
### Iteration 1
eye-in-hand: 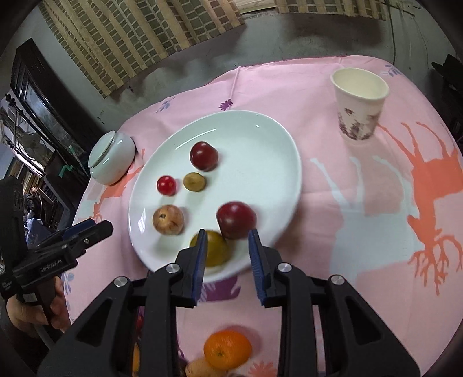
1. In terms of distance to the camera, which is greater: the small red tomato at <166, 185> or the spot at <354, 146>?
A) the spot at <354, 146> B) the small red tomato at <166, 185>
B
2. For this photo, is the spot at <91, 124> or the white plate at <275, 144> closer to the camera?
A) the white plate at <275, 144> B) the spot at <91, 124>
A
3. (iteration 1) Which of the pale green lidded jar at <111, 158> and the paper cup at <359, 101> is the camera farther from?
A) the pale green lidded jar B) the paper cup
A

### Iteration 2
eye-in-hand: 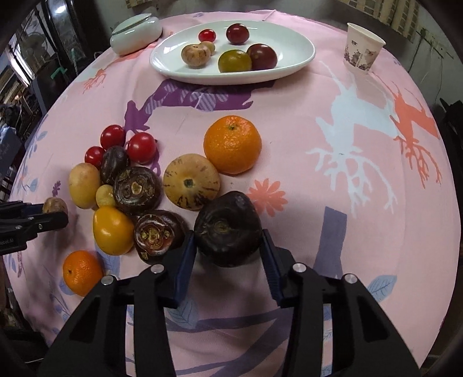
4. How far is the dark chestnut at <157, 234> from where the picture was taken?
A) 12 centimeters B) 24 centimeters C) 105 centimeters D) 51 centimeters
A
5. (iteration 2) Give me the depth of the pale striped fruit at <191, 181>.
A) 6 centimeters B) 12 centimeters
B
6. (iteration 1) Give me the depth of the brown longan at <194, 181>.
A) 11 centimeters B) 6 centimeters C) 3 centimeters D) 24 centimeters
D
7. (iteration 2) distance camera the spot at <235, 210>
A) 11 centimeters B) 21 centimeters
A
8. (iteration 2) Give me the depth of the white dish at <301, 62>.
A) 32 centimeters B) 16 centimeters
B
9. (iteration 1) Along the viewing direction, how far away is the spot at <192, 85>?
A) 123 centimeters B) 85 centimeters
B
